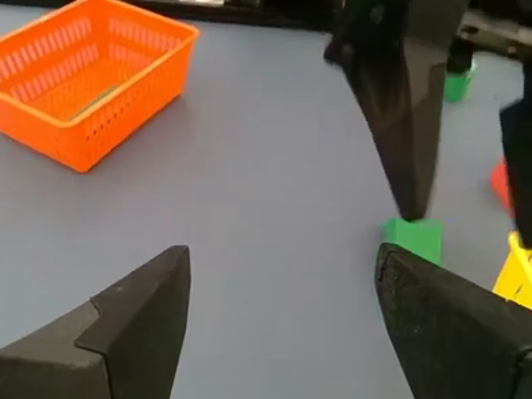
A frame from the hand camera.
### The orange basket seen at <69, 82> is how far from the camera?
14.9 inches

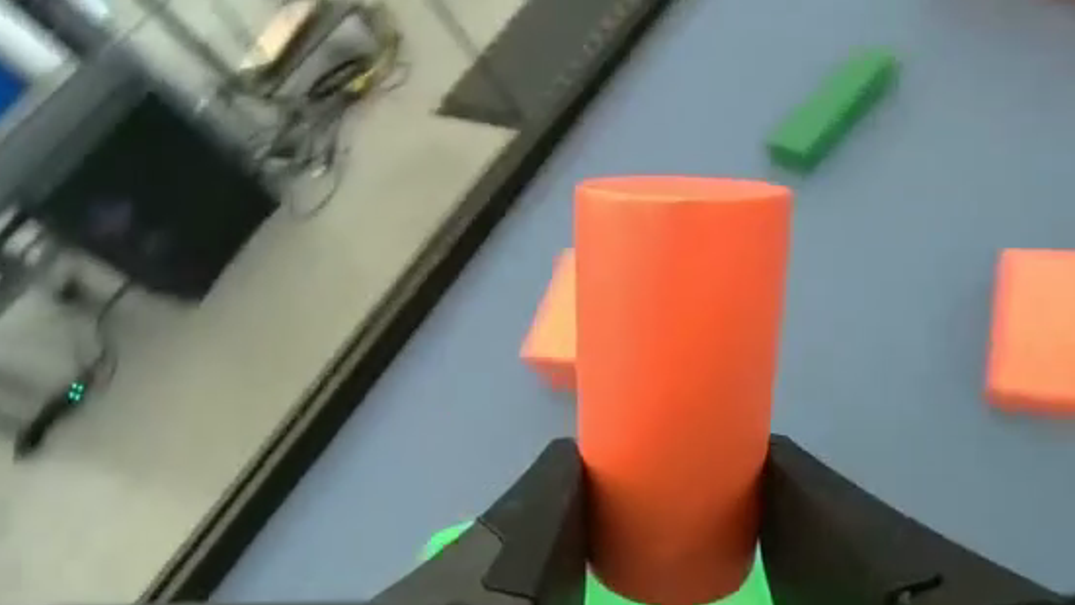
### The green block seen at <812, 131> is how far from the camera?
12.2 inches

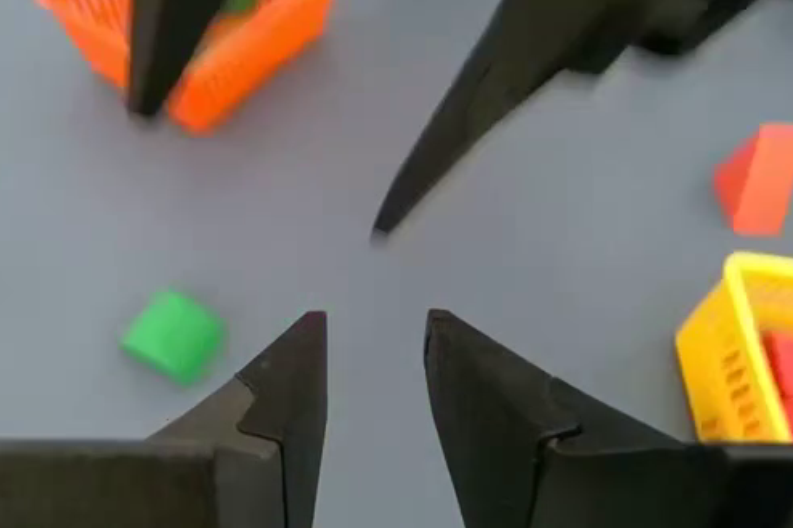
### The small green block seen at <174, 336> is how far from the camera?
9.2 inches

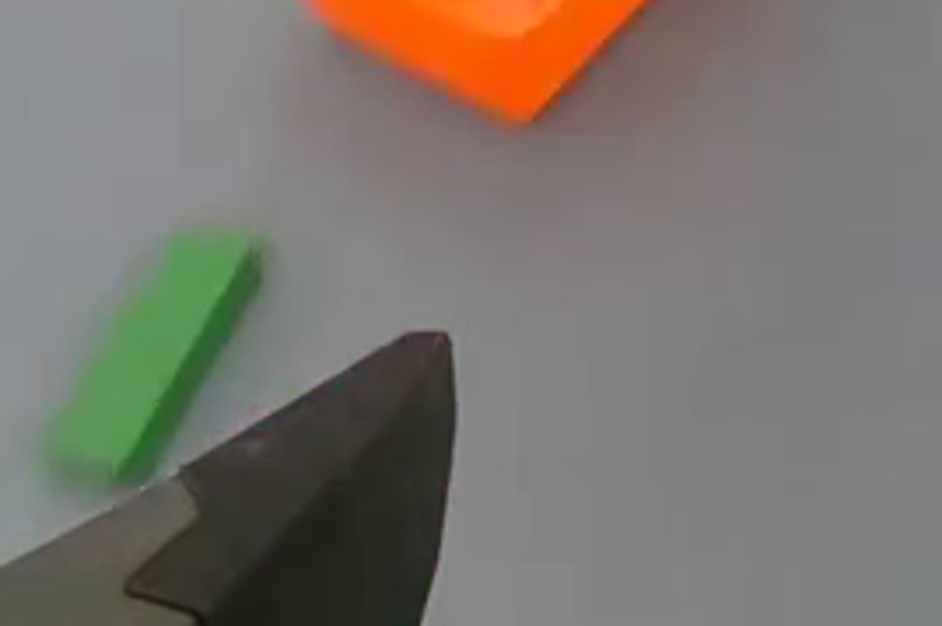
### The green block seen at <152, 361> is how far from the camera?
11.8 inches

